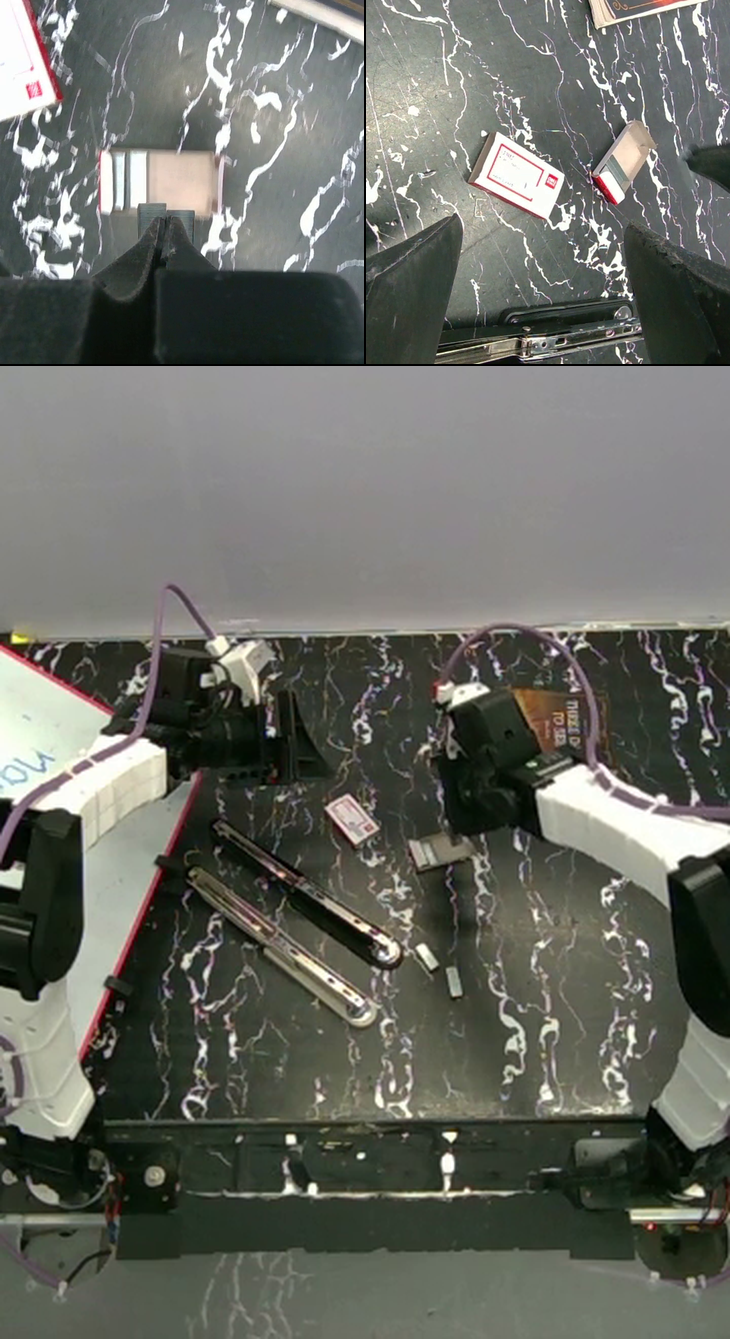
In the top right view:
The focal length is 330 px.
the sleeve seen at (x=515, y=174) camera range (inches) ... 9
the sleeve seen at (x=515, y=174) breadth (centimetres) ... 4
